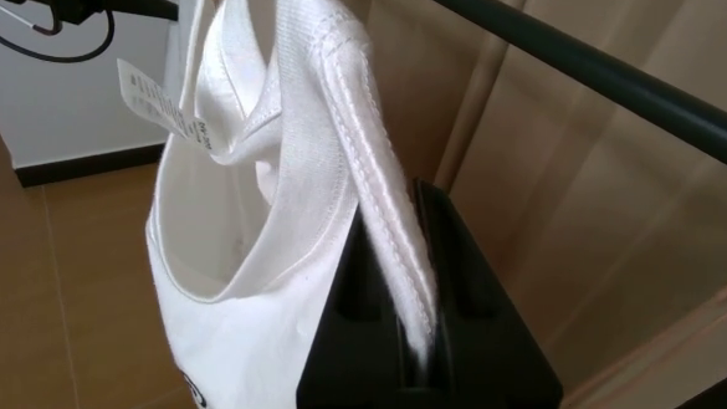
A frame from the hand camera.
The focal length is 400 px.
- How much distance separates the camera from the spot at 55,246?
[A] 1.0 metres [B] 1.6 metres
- B
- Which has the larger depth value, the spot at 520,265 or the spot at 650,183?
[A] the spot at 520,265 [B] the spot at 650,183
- A
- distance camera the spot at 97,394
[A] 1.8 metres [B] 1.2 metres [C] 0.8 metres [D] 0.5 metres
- B
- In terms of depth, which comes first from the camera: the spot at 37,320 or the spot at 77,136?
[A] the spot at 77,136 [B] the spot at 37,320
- B
